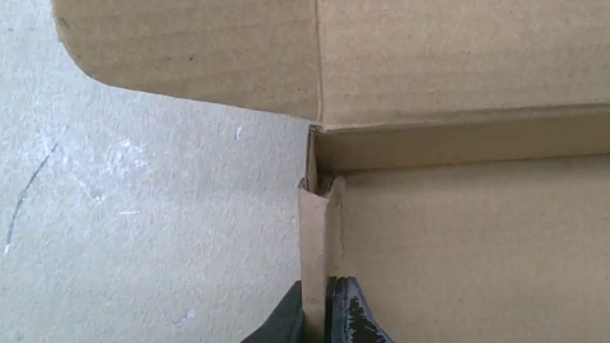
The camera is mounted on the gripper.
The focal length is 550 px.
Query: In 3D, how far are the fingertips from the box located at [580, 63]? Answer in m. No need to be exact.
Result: About 0.08 meters
